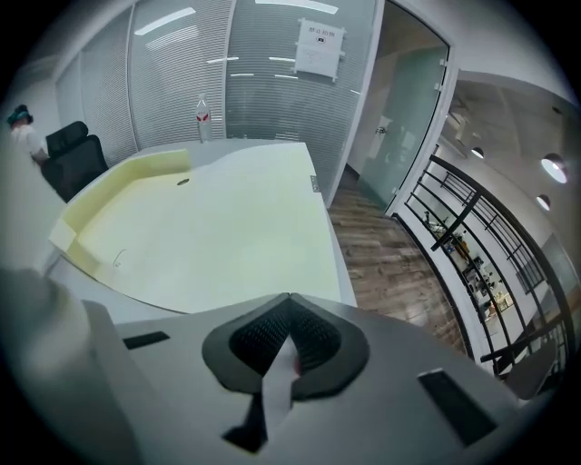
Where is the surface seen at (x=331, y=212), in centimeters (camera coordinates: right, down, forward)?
(45.0, -20.1, 151.3)

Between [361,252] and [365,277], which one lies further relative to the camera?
[361,252]

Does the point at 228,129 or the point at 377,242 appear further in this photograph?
the point at 377,242

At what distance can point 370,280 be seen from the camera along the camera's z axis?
0.967 m

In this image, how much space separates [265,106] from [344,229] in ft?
4.296

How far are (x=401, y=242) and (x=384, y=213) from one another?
0.503m

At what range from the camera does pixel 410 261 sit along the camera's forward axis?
113.6cm

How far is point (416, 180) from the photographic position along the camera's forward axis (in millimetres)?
1255

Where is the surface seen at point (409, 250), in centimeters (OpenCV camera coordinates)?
(131.4, 22.9, 124.4)

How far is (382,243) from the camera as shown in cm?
125.9

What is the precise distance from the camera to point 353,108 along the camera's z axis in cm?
85.5

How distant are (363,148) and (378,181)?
0.762m

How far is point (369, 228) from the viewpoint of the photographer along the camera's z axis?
4.603ft

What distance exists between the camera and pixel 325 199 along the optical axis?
4.900ft

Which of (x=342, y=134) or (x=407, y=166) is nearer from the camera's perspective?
(x=342, y=134)

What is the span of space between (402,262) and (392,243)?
24.2 cm

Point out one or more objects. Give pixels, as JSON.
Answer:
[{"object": "folder", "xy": [209, 236]}]

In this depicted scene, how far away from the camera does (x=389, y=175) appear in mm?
1546
